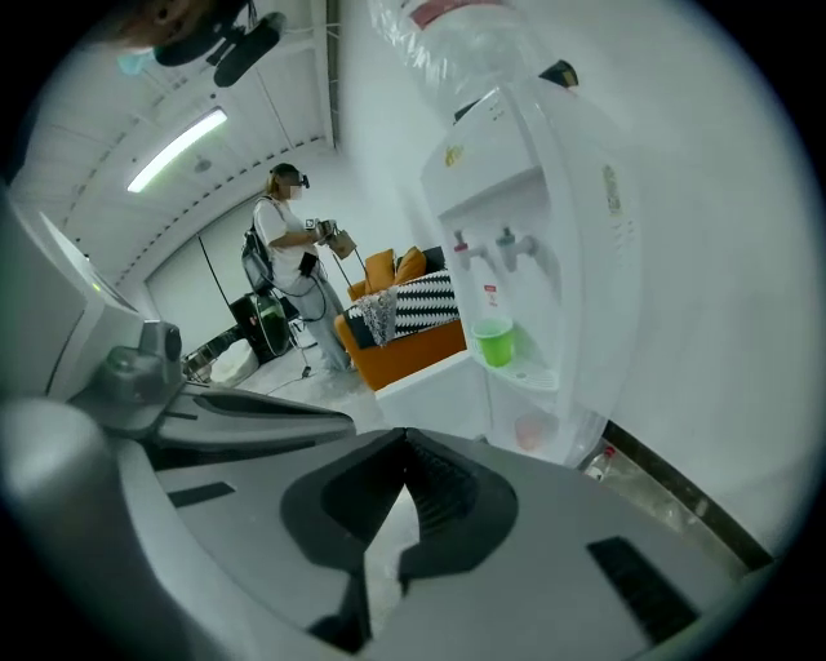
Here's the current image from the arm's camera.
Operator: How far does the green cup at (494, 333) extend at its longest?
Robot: About 9cm.
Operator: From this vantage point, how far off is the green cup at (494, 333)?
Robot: About 33cm.
